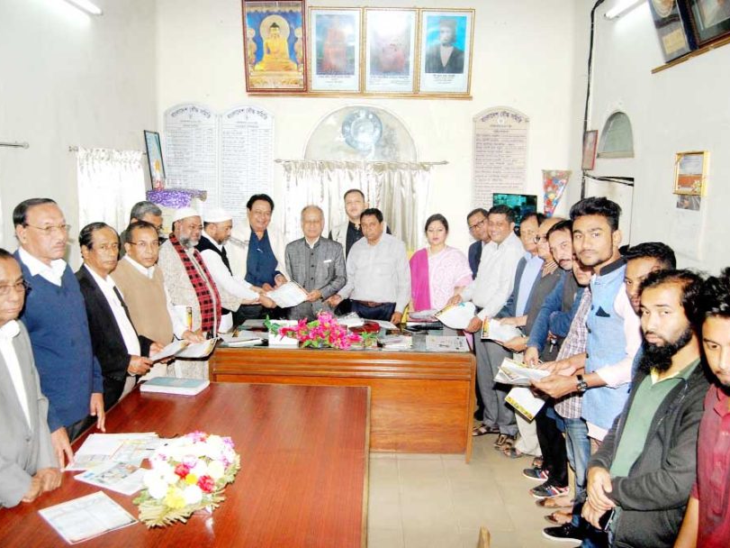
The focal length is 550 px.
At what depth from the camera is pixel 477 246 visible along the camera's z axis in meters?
5.80

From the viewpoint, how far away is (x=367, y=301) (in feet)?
16.2

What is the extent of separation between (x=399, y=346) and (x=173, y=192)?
318cm

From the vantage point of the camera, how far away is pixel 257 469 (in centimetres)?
227

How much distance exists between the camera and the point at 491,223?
4.56 metres

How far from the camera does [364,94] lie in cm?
646

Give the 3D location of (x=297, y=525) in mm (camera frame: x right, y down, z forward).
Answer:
(-233, 868, 1906)

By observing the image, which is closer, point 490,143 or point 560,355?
point 560,355

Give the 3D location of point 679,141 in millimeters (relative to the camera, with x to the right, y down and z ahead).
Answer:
(2236, -945, 3926)

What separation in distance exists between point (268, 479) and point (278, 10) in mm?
5577

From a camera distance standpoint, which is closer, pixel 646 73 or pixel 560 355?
pixel 560 355

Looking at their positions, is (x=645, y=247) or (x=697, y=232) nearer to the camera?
(x=645, y=247)

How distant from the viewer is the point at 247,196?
6.66 meters

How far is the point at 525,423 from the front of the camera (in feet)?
13.4

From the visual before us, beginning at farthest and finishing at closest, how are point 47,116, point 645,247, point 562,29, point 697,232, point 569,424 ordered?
point 562,29 > point 47,116 > point 697,232 > point 569,424 > point 645,247

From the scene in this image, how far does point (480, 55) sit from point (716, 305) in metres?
5.59

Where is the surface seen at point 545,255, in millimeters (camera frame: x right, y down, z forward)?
(1214, -124, 3723)

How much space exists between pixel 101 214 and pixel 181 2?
2978mm

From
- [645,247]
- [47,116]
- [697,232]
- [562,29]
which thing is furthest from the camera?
[562,29]

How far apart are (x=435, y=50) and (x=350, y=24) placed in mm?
1008

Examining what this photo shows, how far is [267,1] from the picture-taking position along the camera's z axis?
245 inches

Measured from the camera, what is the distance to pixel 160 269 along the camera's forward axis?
12.6ft

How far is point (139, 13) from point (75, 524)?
18.4ft
